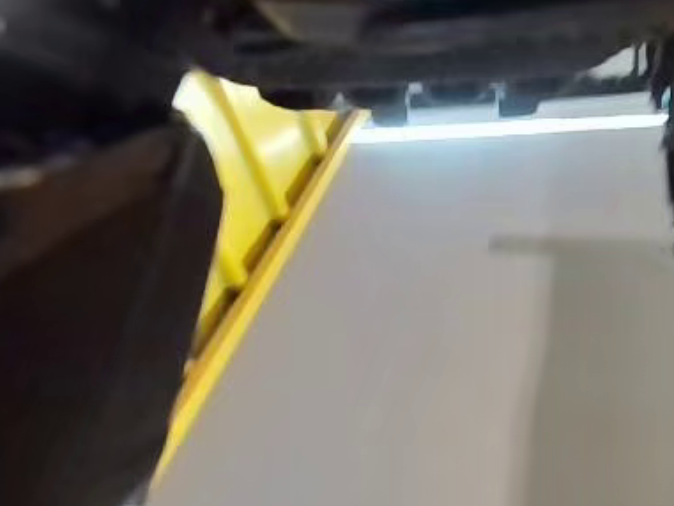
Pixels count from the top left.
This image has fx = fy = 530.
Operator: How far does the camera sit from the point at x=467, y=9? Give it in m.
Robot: About 0.056 m.
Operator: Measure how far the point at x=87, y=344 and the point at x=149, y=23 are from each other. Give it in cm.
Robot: About 3.6 cm.
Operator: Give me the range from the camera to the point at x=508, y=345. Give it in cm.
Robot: About 81.9 cm.
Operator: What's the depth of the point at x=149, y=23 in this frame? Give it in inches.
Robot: About 2.4 in.
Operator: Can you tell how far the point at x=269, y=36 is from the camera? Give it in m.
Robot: About 0.070 m.
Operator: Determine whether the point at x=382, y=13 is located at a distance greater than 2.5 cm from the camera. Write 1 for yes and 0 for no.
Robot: 1
